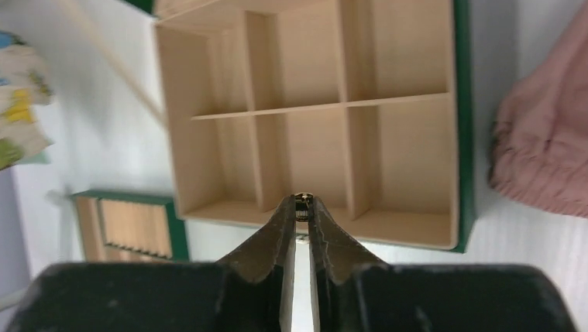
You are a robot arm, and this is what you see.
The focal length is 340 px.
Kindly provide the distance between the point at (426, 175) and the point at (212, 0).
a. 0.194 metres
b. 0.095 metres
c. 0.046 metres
a.
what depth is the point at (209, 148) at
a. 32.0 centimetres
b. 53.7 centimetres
a.
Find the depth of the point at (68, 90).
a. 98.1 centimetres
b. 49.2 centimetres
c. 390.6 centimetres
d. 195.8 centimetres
b.
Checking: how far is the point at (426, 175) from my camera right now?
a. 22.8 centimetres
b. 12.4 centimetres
a.
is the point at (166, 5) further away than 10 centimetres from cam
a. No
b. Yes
b.
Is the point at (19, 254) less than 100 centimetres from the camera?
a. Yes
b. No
a.
